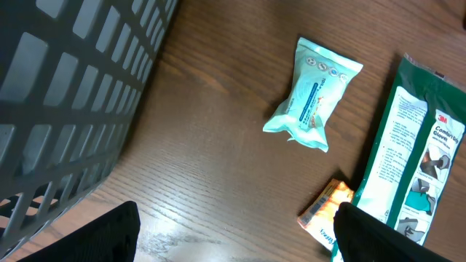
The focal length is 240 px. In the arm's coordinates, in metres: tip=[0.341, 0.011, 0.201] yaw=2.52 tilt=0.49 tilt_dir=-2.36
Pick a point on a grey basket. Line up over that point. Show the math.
Grey basket: pixel (80, 46)
Spot straight below the gripper: (219, 162)
Error right in the image ≈ -0.074 m
Error up in the image ≈ 0.076 m
Image right, in the arm's axes = (cos(yaw), sin(yaw)) = (cos(2.52), sin(2.52)) = (-0.813, 0.582)
Image up, in the arm's axes = (-sin(yaw), cos(yaw)) = (-0.582, -0.813)
Move = error right × image right + error up × image up = -0.074 × (-0.813, 0.582) + 0.076 × (-0.582, -0.813) = (0.016, -0.105) m
Goal = tip + move = (0.341, 0.011) + (0.016, -0.105) = (0.357, -0.094) m
Distance to move = √(0.016² + (-0.105)²) = 0.106 m
Lined up already (within 0.02 m)? 0.106 ≥ 0.02, so no
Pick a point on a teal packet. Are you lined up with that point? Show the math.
Teal packet: pixel (325, 71)
Spot straight below the gripper: (219, 162)
Error right in the image ≈ 0.125 m
Error up in the image ≈ 0.112 m
Image right, in the arm's axes = (cos(yaw), sin(yaw)) = (cos(2.52), sin(2.52)) = (-0.813, 0.582)
Image up, in the arm's axes = (-sin(yaw), cos(yaw)) = (-0.582, -0.813)
Move = error right × image right + error up × image up = 0.125 × (-0.813, 0.582) + 0.112 × (-0.582, -0.813) = (-0.167, -0.018) m
Goal = tip + move = (0.341, 0.011) + (-0.167, -0.018) = (0.174, -0.007) m
Distance to move = √((-0.167)² + (-0.018)²) = 0.168 m
Lined up (within 0.02 m)? 0.168 ≥ 0.02, so no
